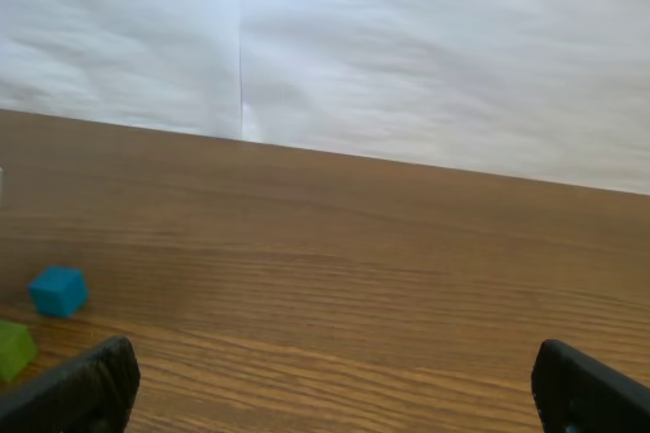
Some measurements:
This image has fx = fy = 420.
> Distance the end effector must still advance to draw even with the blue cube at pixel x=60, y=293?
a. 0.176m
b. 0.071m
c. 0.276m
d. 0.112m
a
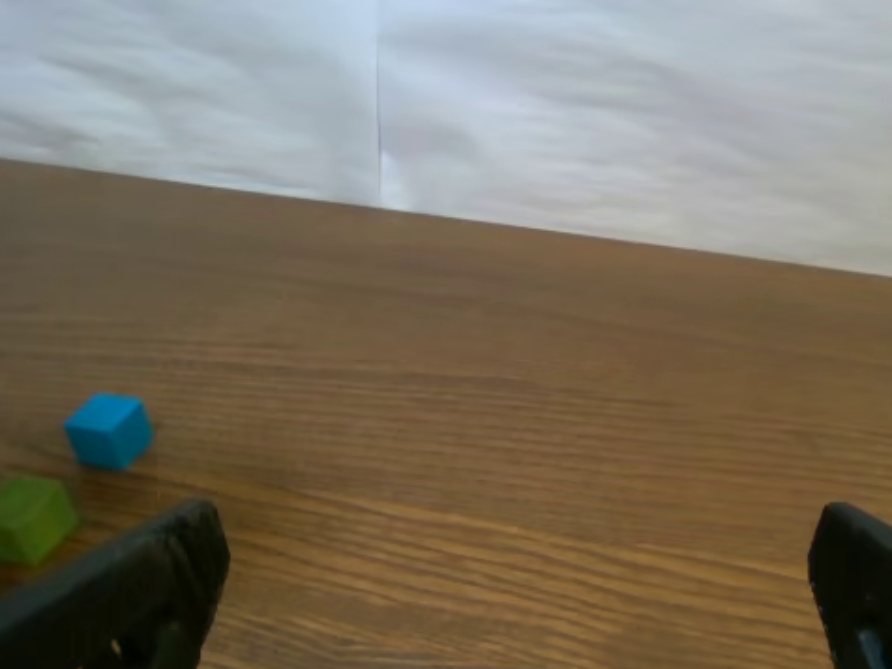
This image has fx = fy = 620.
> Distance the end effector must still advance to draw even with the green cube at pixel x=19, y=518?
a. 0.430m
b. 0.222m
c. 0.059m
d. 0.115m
d
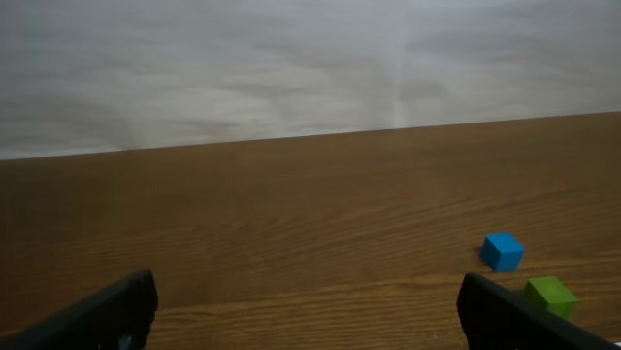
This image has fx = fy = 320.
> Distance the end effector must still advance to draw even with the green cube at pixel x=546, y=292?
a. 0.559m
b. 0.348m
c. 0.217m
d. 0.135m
d
